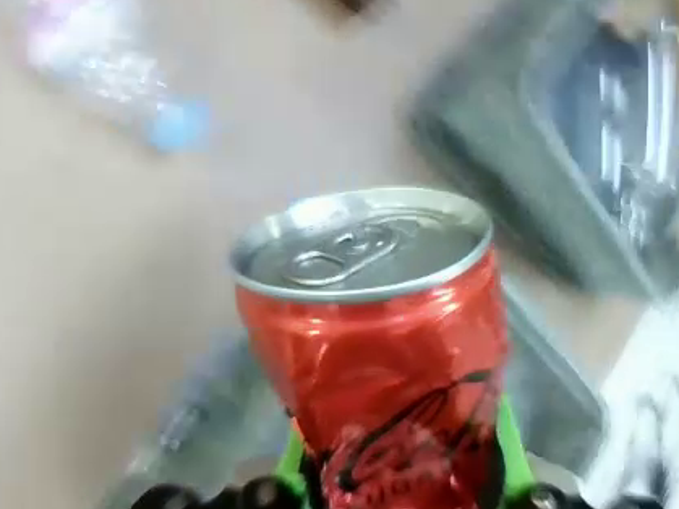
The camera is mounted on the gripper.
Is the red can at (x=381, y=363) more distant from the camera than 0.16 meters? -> nope
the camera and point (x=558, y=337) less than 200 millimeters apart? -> nope
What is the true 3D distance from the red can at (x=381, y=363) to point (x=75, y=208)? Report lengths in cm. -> 26.5 centimeters
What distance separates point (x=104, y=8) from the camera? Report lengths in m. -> 0.275 meters
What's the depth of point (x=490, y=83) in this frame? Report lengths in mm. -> 329 millimeters
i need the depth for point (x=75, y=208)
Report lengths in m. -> 0.318 meters
